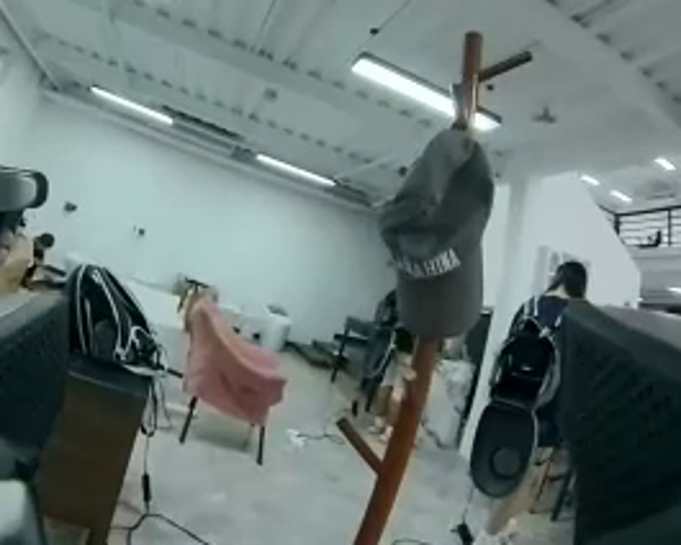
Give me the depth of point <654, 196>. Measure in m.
Roughly 4.91 m from the viewpoint.

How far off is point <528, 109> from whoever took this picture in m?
About 2.86 m from the camera.

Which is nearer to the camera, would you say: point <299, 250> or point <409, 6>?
Point <409, 6> is the nearer one.

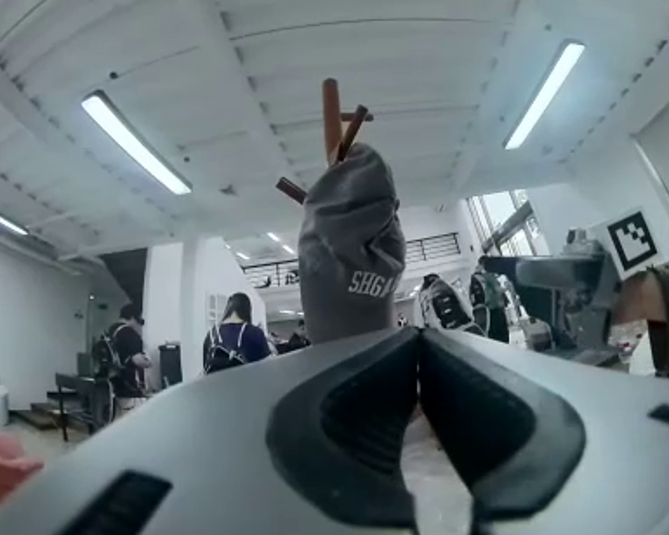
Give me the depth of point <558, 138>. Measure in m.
Roughly 2.18 m from the viewpoint.

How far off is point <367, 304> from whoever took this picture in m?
About 0.29 m from the camera.

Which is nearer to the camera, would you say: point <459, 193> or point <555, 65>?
Point <555, 65> is the nearer one.

